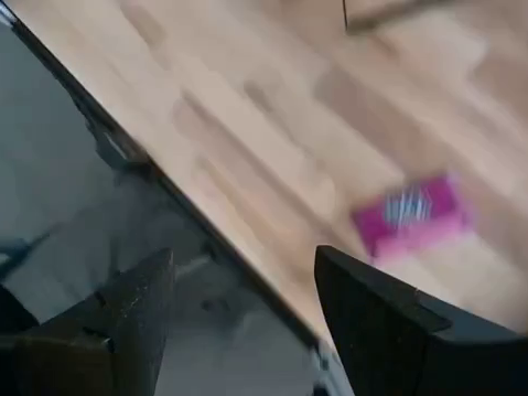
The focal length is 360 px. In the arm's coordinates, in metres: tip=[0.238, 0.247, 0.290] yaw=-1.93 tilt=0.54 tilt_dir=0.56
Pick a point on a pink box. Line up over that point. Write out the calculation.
Pink box: pixel (420, 214)
Where the gripper would land: (345, 205)
Error right in the picture: about 0.061 m
Error up in the picture: about 0.003 m
Picture right, in the arm's axes = (cos(yaw), sin(yaw)) = (cos(-1.93), sin(-1.93)) = (-0.352, -0.936)
Picture up, in the arm's axes = (-sin(yaw), cos(yaw)) = (0.936, -0.352)
Move = error right * picture right + error up * picture up = 0.061 * (-0.352, -0.936) + 0.003 * (0.936, -0.352) = (-0.019, -0.058) m
New position = tip + move = (0.238, 0.247) + (-0.019, -0.058) = (0.219, 0.189) m
Distance to move = sqrt((-0.019)^2 + (-0.058)^2) = 0.061 m
Lined up already (within 0.02 m)? 0.061 >= 0.02, so no
